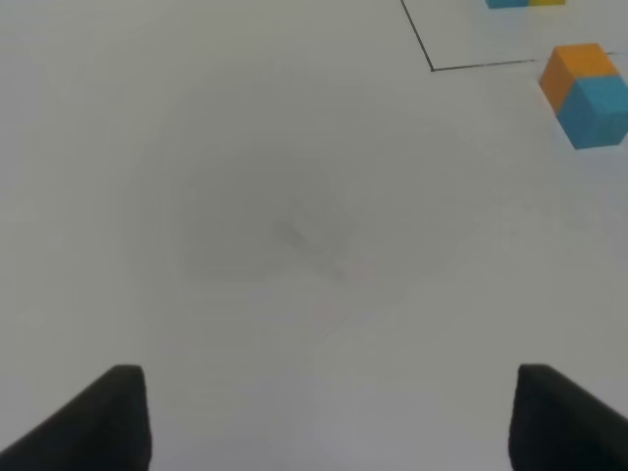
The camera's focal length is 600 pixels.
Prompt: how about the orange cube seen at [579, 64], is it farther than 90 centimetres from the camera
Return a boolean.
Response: False

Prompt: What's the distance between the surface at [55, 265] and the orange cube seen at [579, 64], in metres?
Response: 0.430 metres.

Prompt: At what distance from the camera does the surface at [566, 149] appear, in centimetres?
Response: 48.4 centimetres.

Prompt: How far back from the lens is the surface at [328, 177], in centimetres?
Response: 45.9 centimetres.

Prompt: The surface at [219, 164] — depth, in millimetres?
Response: 462 millimetres.

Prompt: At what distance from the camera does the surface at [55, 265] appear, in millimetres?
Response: 407 millimetres.

